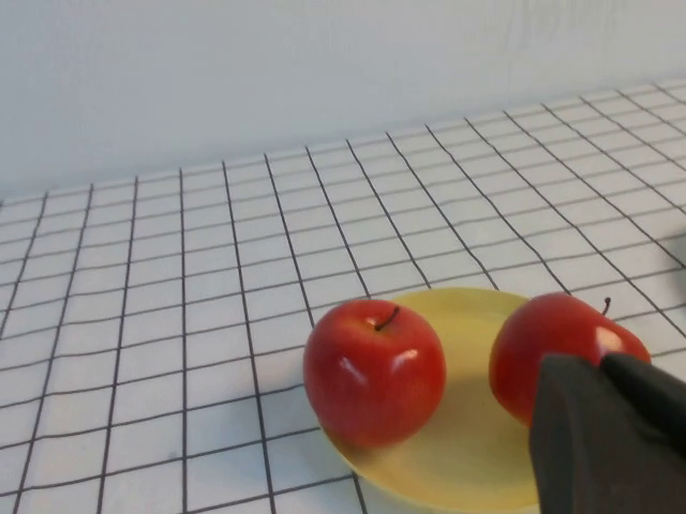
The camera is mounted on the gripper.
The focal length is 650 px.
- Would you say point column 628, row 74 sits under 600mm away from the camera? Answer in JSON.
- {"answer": false}
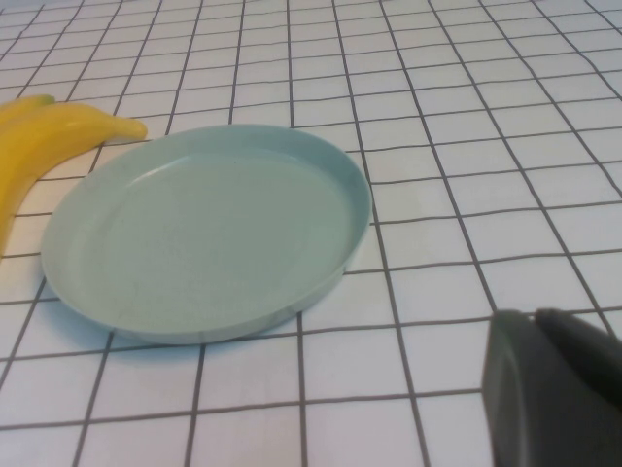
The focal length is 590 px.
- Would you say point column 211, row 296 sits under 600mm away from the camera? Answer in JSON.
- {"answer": true}
